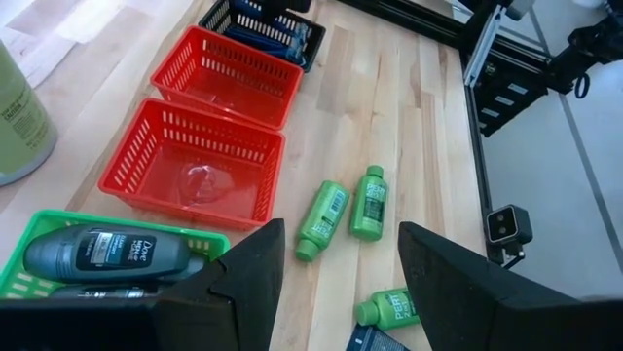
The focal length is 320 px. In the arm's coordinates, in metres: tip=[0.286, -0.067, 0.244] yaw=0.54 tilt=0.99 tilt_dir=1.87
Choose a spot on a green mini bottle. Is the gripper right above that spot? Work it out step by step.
Green mini bottle: pixel (371, 198)
Spot straight below the gripper: (241, 333)
Gap right in the picture ≈ 0.132 m
Gap up in the picture ≈ 0.152 m
Picture right, in the arm's axes = (cos(yaw), sin(yaw)) = (cos(0.54), sin(0.54)) = (0.858, 0.514)
Picture up, in the arm's axes = (-sin(yaw), cos(yaw)) = (-0.514, 0.858)
Move = gap right × picture right + gap up × picture up = 0.132 × (0.858, 0.514) + 0.152 × (-0.514, 0.858) = (0.035, 0.198) m
Target = tip + move = (0.286, -0.067) + (0.035, 0.198) = (0.321, 0.131) m
Length of the move = √(0.035² + 0.198²) = 0.201 m
Lined up (within 0.02 m)? 0.201 ≥ 0.02, so no
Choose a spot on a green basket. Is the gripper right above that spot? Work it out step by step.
Green basket: pixel (22, 286)
Spot straight below the gripper: (241, 333)
Gap right in the picture ≈ -0.171 m
Gap up in the picture ≈ 0.020 m
Picture right, in the arm's axes = (cos(yaw), sin(yaw)) = (cos(0.54), sin(0.54)) = (0.858, 0.514)
Picture up, in the arm's axes = (-sin(yaw), cos(yaw)) = (-0.514, 0.858)
Move = gap right × picture right + gap up × picture up = -0.171 × (0.858, 0.514) + 0.020 × (-0.514, 0.858) = (-0.157, -0.071) m
Target = tip + move = (0.286, -0.067) + (-0.157, -0.071) = (0.129, -0.138) m
Length of the move = √((-0.157)² + (-0.071)²) = 0.172 m
Lined up (within 0.02 m)? 0.172 ≥ 0.02, so no
